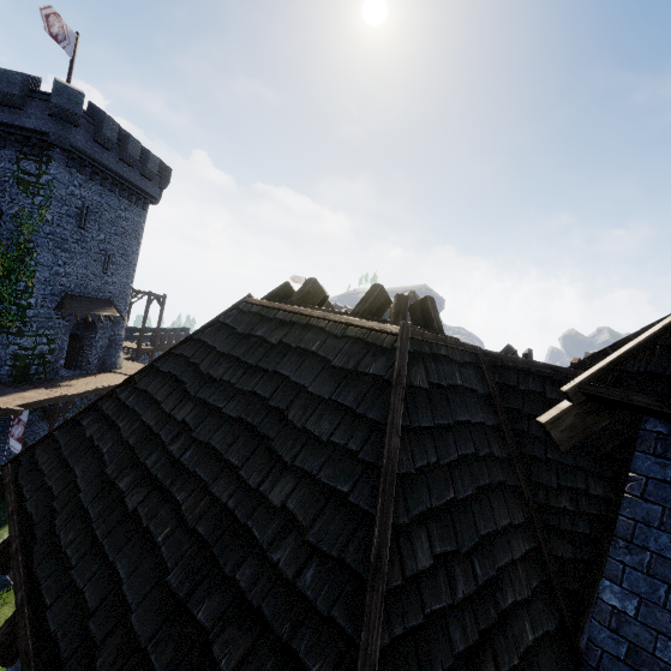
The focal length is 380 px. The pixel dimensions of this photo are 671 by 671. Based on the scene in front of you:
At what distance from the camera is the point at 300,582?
2.36 m

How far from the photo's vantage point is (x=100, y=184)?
26486mm

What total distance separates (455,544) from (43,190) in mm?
28303

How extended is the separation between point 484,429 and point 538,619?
1595 mm

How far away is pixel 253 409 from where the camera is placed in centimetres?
378

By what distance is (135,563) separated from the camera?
320cm

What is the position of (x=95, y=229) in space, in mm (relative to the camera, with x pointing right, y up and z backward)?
(-16221, 7105, -26991)

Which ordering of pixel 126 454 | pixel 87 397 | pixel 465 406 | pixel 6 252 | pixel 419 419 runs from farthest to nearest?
pixel 87 397, pixel 6 252, pixel 126 454, pixel 465 406, pixel 419 419

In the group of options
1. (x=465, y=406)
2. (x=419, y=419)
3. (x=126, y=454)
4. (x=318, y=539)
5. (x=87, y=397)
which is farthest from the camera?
(x=87, y=397)

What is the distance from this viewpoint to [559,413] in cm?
310

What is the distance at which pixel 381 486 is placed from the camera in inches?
97.2

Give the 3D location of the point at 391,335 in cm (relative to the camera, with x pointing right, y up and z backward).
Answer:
(53, -1, -350)

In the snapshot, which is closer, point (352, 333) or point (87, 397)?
point (352, 333)

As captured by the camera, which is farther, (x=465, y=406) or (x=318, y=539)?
(x=465, y=406)

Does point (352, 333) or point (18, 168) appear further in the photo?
point (18, 168)

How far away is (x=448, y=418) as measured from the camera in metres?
3.34

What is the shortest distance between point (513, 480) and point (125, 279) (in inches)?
1328

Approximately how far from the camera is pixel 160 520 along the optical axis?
133 inches

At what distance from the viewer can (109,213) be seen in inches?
1102

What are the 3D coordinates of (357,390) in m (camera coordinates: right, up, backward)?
(0.19, -0.48, -3.25)

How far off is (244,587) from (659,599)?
311 centimetres

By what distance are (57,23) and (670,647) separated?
32841 mm

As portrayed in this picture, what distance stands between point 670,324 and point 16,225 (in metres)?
29.5
